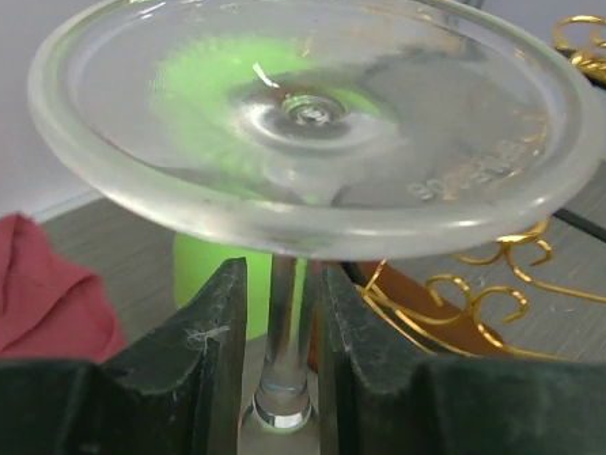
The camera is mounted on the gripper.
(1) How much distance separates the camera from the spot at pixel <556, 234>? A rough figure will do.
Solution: 0.62 m
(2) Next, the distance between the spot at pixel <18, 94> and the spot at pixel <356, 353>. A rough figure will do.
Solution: 0.46 m
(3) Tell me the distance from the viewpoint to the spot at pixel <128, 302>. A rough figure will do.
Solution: 0.47 m
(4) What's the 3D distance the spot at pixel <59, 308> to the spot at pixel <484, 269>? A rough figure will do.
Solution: 0.41 m
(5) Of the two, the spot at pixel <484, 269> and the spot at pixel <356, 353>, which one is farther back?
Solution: the spot at pixel <484, 269>
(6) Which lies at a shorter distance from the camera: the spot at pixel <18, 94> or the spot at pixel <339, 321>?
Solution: the spot at pixel <339, 321>
